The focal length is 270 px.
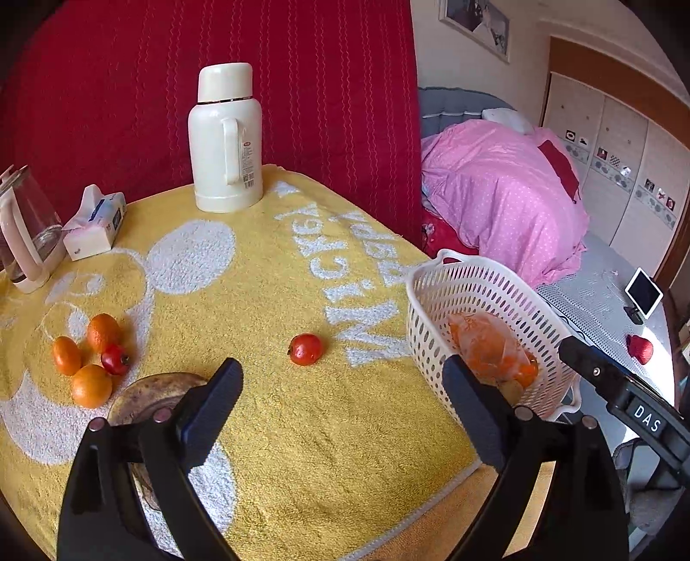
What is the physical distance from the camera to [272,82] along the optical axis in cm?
64.9

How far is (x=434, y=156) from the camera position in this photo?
119.3cm

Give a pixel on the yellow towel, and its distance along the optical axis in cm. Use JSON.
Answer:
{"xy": [275, 276], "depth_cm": 29.2}

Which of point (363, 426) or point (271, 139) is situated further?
point (271, 139)

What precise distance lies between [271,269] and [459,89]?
177.1 centimetres

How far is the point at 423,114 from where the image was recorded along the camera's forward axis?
3.837ft

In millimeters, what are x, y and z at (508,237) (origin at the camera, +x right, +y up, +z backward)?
(647, 183, -877)

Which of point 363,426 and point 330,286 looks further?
point 330,286

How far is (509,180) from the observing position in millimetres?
839

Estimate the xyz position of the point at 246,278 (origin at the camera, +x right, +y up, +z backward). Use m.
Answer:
(-0.107, 0.008, -0.285)

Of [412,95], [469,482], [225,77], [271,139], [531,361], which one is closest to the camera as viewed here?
[469,482]

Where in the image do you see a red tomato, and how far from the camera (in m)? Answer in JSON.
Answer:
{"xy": [305, 348], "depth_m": 0.206}

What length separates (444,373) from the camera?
108 mm

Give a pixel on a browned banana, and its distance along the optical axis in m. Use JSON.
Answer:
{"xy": [150, 391], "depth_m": 0.150}

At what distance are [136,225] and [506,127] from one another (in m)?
1.698

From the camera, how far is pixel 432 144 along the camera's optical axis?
3.980 feet

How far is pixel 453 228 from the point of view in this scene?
1.129m

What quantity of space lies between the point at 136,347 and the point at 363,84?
3.442 feet

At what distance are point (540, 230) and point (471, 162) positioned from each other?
47.1 centimetres

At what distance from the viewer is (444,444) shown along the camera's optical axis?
0.169 m
